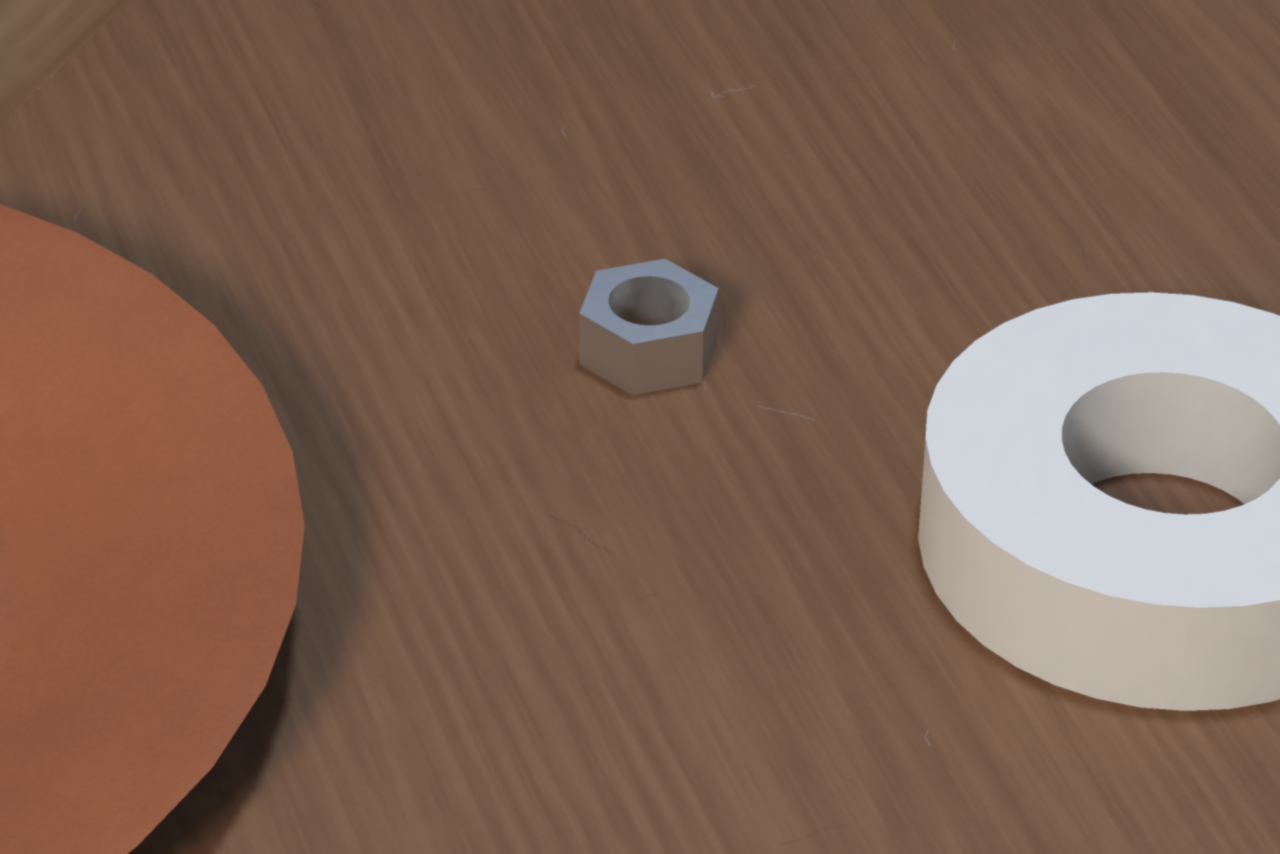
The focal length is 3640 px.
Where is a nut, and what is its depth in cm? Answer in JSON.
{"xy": [648, 326], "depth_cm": 55.0}
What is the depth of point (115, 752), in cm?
47.3
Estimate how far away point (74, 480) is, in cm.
52.3
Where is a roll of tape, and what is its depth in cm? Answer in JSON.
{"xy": [1091, 552], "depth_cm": 49.7}
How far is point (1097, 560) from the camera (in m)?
0.496
